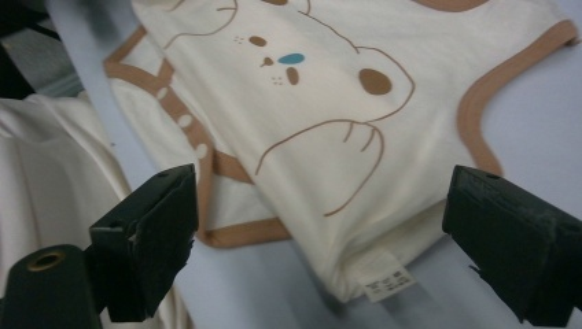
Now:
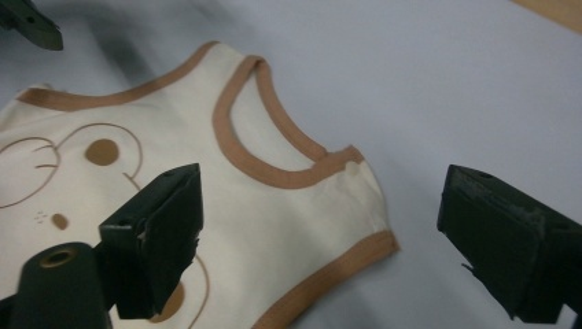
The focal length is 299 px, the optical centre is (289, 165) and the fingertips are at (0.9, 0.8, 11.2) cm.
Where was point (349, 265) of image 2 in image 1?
[536, 52]
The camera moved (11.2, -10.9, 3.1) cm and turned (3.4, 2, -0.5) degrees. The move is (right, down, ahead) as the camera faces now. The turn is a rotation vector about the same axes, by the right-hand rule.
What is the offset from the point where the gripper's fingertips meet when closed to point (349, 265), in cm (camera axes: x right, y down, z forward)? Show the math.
Match in image 1: (536, 52)
Lens distortion: small
Without the rotation = (536, 52) rotated by (-3.4, -2, 0.5) degrees = (515, 77)
Parallax in y = 77 − 265 = -188 px
Pixels from centre = 77 − 165 = -88 px
Depth = (focal length × move down − pixels from centre × move ahead) ÷ parallax = (299 × (-10.9) − (-88) × 3.1) ÷ (-188) = (-3259.1 − (-272.8)) ÷ (-188) = -2986.3 ÷ (-188) = 15.9 cm
Right of the camera = (x − centre x) × depth ÷ focal length = (349 − 289) × 15.9 ÷ 299 = 3.2 cm
Down from the camera = (y − centre y) × depth ÷ focal length = (265 − 165) × 15.9 ÷ 299 = 5.3 cm
Offset = (right, down, depth) − fingertips = (3.2, 5.3, 15.9) − (0.9, 0.8, 11.2) = (2.3, 4.5, 4.7) cm
Between the fingers? no
